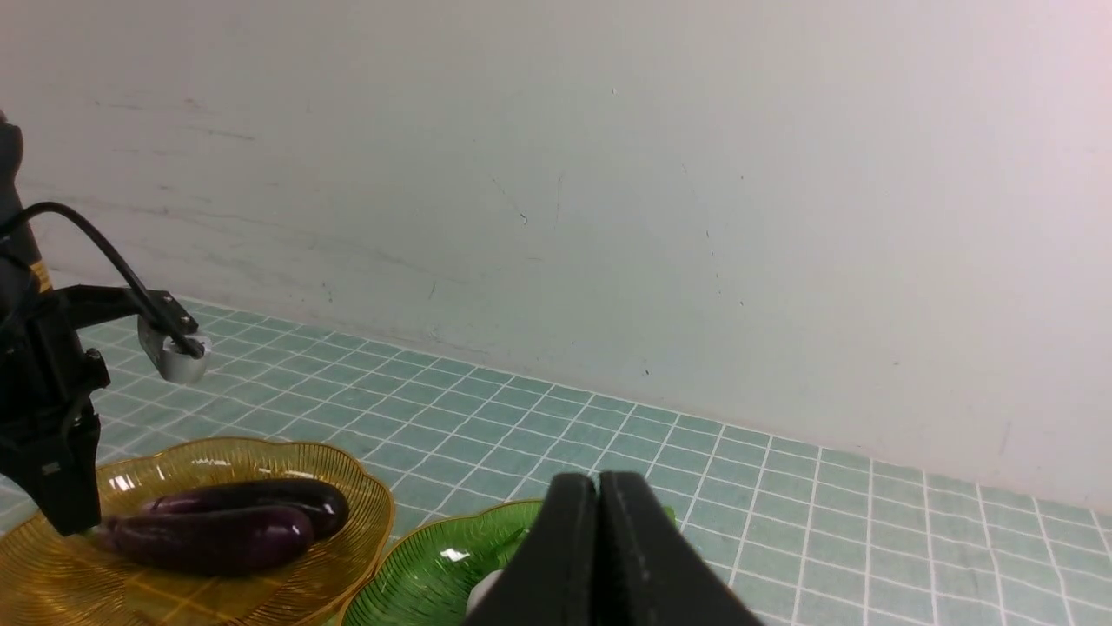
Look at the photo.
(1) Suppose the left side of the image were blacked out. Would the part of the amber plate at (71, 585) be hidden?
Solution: Yes.
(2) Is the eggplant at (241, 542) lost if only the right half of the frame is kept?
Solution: Yes.
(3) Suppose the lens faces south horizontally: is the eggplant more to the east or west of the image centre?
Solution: East.
